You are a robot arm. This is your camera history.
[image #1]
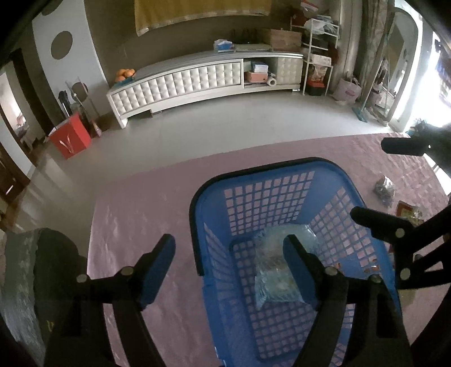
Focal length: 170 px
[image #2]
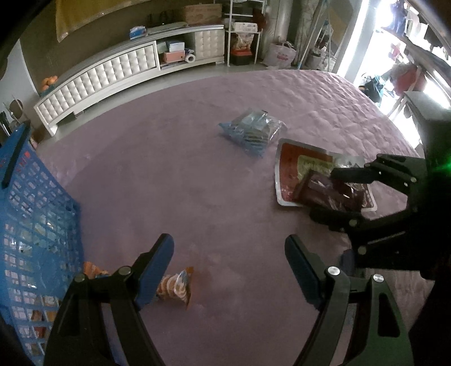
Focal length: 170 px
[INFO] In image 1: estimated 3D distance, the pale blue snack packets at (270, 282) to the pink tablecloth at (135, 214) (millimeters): 255
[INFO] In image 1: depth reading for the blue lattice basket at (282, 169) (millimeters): 173
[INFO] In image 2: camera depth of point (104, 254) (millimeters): 129
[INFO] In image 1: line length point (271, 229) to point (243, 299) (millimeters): 106
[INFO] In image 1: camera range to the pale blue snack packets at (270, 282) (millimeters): 186
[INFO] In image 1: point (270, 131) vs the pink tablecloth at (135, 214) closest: pink tablecloth at (135, 214)
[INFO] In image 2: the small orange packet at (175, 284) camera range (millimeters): 112
